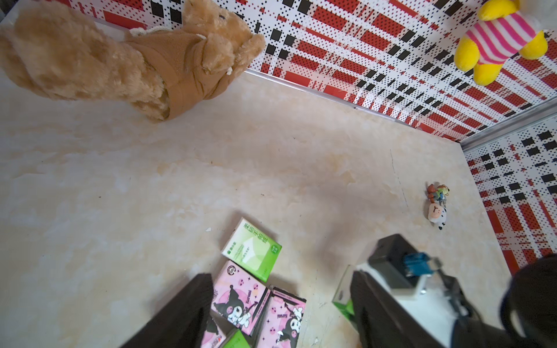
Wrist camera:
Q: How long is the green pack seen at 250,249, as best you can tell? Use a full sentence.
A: Tip to tip, the green pack seen at 250,249 measures about 7cm.
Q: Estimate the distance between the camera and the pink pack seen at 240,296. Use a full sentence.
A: The camera's distance to the pink pack seen at 240,296 comes out to 25cm.
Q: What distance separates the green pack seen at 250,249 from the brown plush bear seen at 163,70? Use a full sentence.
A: Measured in 3D, the distance from the green pack seen at 250,249 to the brown plush bear seen at 163,70 is 24cm.
